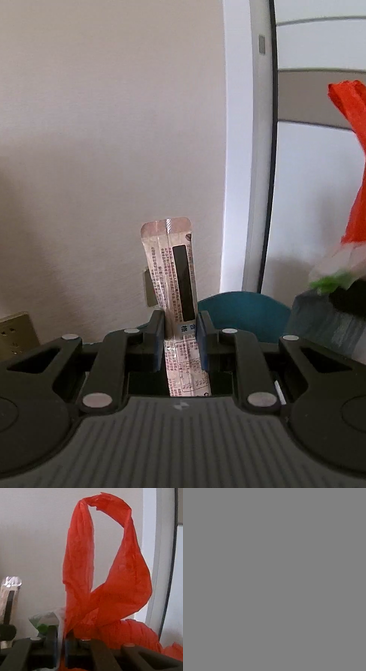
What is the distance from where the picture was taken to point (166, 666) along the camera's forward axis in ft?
0.256

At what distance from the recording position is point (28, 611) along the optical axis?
63.1 cm

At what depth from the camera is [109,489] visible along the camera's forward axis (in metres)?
0.570

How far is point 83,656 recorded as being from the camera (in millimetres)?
94
